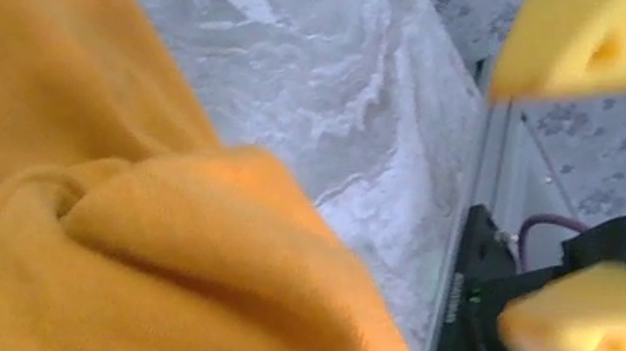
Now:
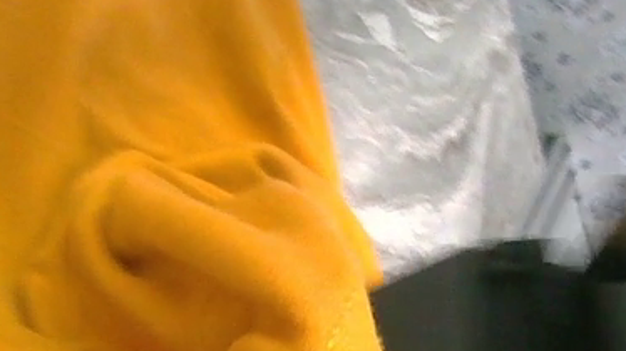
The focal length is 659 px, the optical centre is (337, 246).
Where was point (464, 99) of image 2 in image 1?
[374, 53]
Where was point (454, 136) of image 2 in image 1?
[373, 97]
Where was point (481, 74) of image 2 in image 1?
[385, 20]
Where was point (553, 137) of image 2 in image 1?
[481, 62]
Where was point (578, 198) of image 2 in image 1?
[525, 117]
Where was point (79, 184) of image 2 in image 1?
out of view
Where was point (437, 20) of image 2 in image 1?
out of view
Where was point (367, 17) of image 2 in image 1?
out of view
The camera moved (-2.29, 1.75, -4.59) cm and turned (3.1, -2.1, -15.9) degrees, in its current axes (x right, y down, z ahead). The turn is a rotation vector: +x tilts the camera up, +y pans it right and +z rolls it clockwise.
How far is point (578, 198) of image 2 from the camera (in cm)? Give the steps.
Same point in image 1: (525, 117)
Lens distortion: small
With the camera's turn undone = (525, 117) rotated by (-3.1, 2.1, 15.9) degrees = (573, 212)
Parallax in y = 212 - 198 = 14 px
Pixels from centre = 212 - 246 = -34 px
Depth = (focal length * move down - pixels from centre * move ahead) / parallax = (659 * 1.75 - (-34) * (-4.59)) / 14 = (1153.25 - 156.06) / 14 = 997.19 / 14 = 71.2 cm
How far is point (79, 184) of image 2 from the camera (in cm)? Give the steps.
Same point in image 1: out of view, so can't triangulate
Estimated depth ~ 17.7 cm
